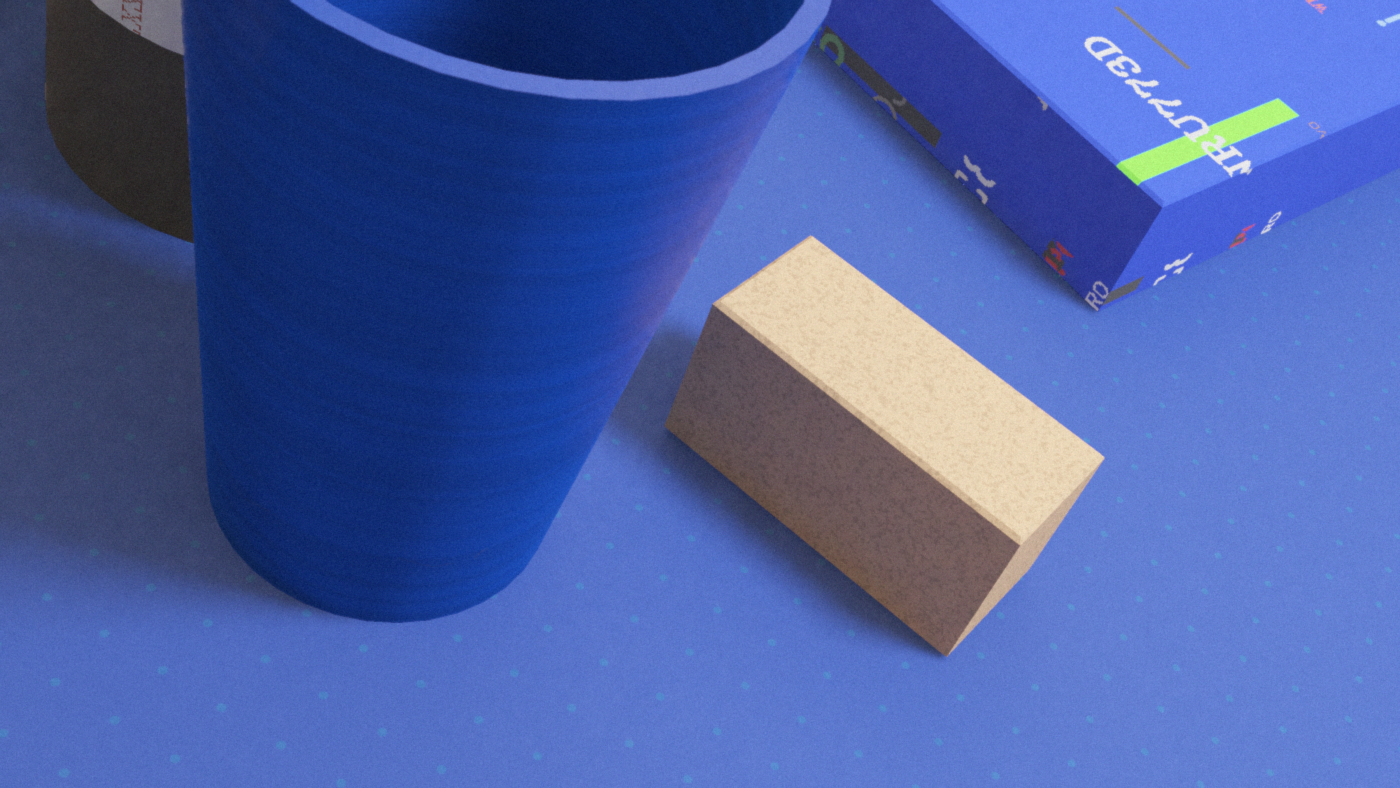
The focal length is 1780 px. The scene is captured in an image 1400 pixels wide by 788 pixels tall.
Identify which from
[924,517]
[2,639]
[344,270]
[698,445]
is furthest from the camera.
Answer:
[698,445]

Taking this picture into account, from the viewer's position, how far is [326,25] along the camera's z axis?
182 millimetres

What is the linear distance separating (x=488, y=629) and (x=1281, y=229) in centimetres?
22.5

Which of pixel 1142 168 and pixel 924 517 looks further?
pixel 1142 168

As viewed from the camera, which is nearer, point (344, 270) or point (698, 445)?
point (344, 270)

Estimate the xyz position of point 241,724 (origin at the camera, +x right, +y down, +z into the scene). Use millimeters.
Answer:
(-65, 47, 253)

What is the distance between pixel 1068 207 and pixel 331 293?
19.5 cm

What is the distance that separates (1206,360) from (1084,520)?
0.201ft

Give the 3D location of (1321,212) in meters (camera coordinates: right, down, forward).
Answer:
(0.146, -0.043, 0.417)

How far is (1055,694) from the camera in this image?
298mm

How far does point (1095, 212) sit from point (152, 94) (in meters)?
0.183

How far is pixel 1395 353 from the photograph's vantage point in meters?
0.388

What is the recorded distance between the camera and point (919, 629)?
0.296 meters

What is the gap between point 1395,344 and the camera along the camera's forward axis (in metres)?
0.390

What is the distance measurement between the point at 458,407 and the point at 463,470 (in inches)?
0.60

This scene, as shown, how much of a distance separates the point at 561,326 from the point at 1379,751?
0.177 m

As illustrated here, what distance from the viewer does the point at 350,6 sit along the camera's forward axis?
0.830ft

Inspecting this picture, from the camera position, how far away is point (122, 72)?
292 millimetres

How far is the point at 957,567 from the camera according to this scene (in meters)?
0.284

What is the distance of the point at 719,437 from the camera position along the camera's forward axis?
1.002 ft

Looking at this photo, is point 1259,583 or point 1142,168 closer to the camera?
point 1259,583

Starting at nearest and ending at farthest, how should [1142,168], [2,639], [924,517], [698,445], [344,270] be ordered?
[344,270] < [2,639] < [924,517] < [698,445] < [1142,168]

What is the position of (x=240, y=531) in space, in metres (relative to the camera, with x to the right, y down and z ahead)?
(-0.069, 0.021, 0.266)
